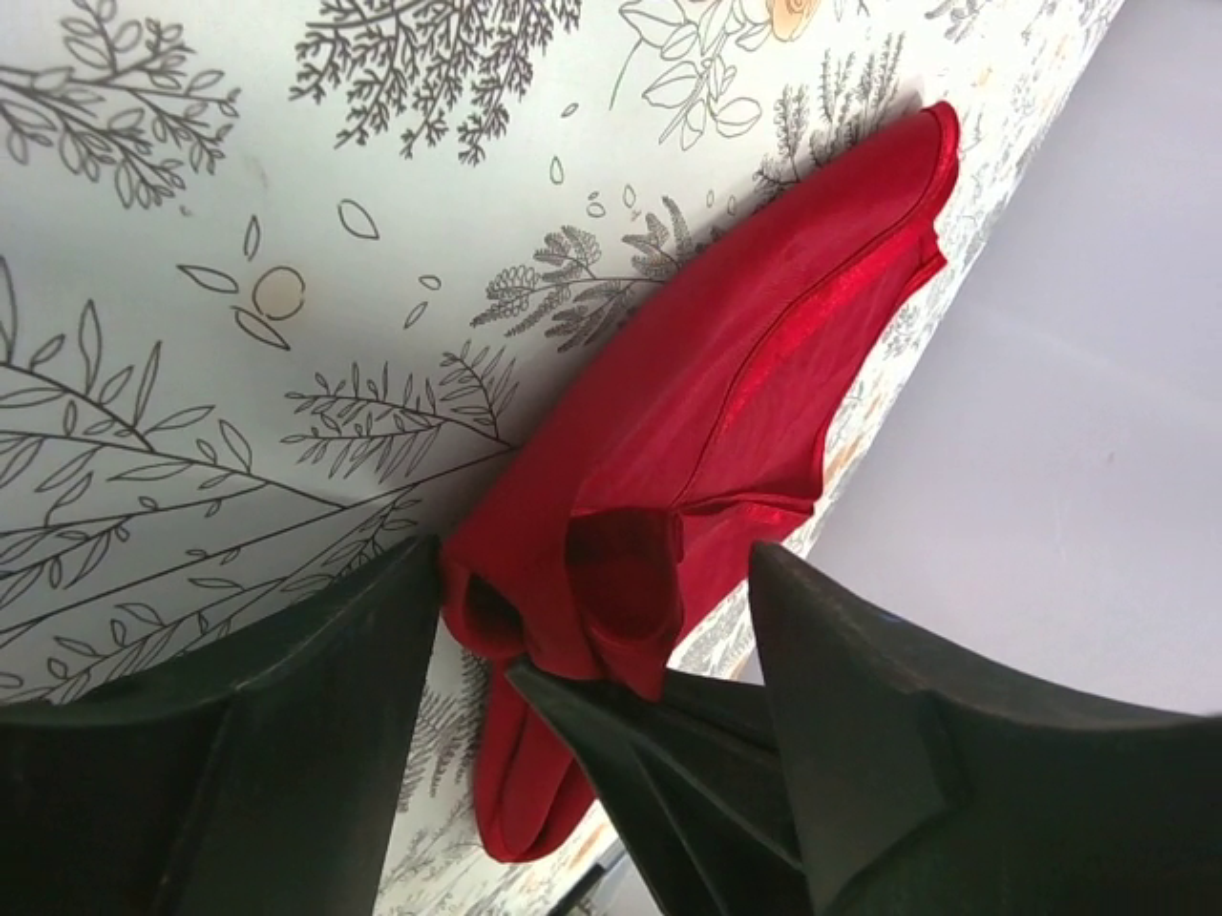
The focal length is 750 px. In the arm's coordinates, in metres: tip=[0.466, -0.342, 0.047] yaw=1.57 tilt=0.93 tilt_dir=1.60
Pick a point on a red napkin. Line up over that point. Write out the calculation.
Red napkin: pixel (680, 453)
Where the gripper would land: (567, 541)
Gap right in the image ≈ 0.048 m
Gap up in the image ≈ -0.017 m (as if seen from straight overhead; perspective puts the point's pixel above the landing spot)
Image right, in the arm's axes = (cos(yaw), sin(yaw)) = (cos(1.57), sin(1.57)) = (0.001, 1.000)
Image up, in the arm's axes = (-sin(yaw), cos(yaw)) = (-1.000, 0.001)
Move = gap right * image right + gap up * image up = 0.048 * (0.001, 1.000) + (-0.017) * (-1.000, 0.001) = (0.017, 0.048) m
New position = tip + move = (0.466, -0.342) + (0.017, 0.048) = (0.483, -0.294) m
Length of the move = sqrt(0.017^2 + 0.048^2) = 0.051 m
Already lined up (within 0.02 m)? 0.051 >= 0.02, so no
